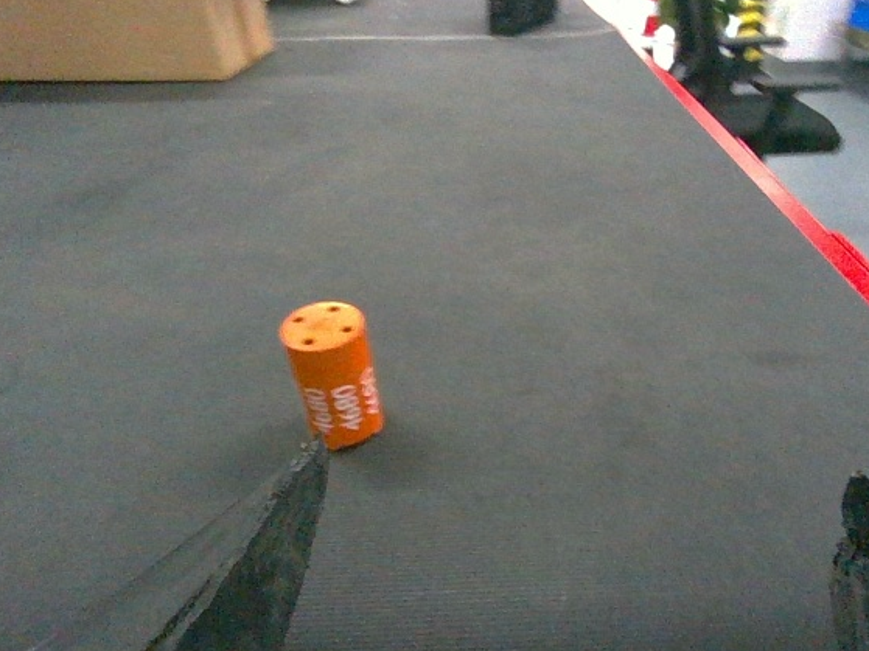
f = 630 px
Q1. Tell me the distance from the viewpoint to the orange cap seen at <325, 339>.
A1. 33.3 cm.

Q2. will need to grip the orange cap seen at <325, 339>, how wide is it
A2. 4.1 cm.

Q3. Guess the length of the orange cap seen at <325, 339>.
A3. 8.6 cm.

